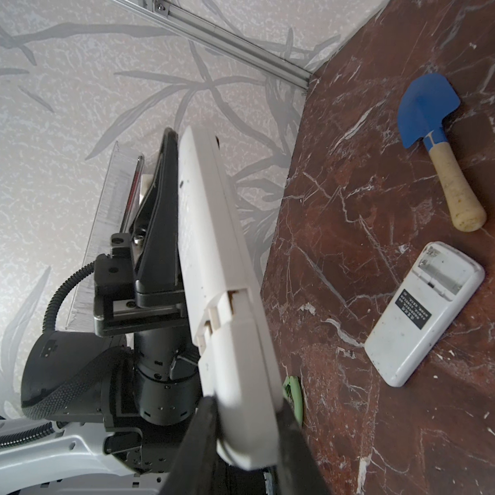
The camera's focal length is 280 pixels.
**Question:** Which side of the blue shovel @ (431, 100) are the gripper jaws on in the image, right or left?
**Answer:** Left

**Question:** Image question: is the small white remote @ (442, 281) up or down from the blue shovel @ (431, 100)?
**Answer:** Down

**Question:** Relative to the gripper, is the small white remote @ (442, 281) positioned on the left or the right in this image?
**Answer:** Right

